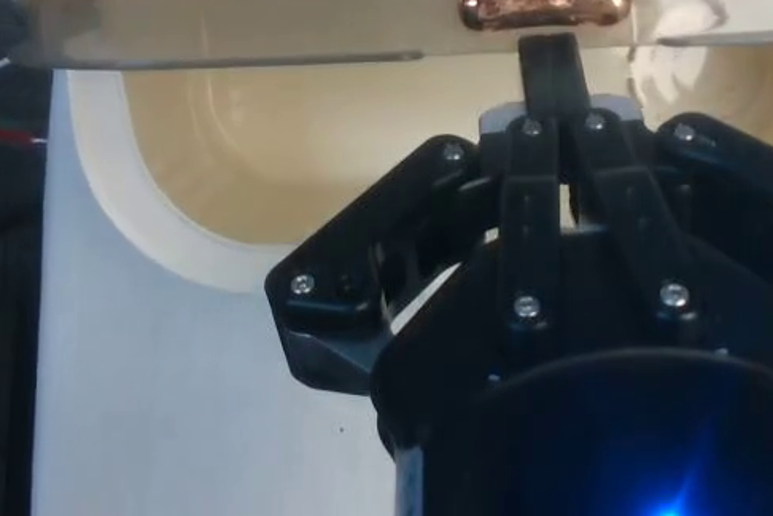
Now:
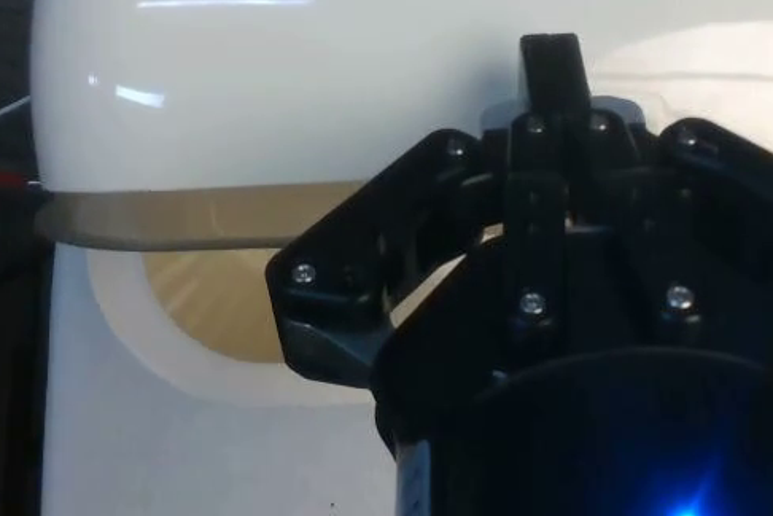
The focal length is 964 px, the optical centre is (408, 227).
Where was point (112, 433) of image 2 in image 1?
[109, 354]
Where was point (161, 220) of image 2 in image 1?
[151, 20]
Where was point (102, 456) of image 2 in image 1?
[99, 378]
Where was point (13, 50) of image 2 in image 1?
hidden
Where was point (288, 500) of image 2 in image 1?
[296, 426]
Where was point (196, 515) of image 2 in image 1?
[198, 441]
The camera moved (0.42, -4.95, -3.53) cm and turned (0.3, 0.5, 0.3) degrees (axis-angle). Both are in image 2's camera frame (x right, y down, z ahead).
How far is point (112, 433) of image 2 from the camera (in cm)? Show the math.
Match in image 1: (109, 354)
Lens distortion: small
With the camera's turn undone = (109, 354) rotated by (-0.3, -0.5, -0.3) degrees = (100, 361)
Parallax in y = 361 − 433 = -72 px
Pixels from centre = 361 − 227 = 134 px
Depth = (focal length × move down − pixels from centre × move ahead) / parallax = (964 × (-4.95) − 134 × (-3.53)) / (-72) = (-4771.8 − (-473.02)) / (-72) = -4298.78 / (-72) = 59.7 cm
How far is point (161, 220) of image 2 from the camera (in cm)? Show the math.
Match in image 1: (151, 20)
Lens distortion: small
With the camera's turn undone = (151, 20) rotated by (-0.3, -0.5, -0.3) degrees = (141, 26)
Parallax in y = 26 − 220 = -194 px
Pixels from centre = 26 − 227 = -201 px
Depth = (focal length × move down − pixels from centre × move ahead) / parallax = (964 × (-4.95) − (-201) × (-3.53)) / (-194) = (-4771.8 − 709.53) / (-194) = -5481.33 / (-194) = 28.3 cm
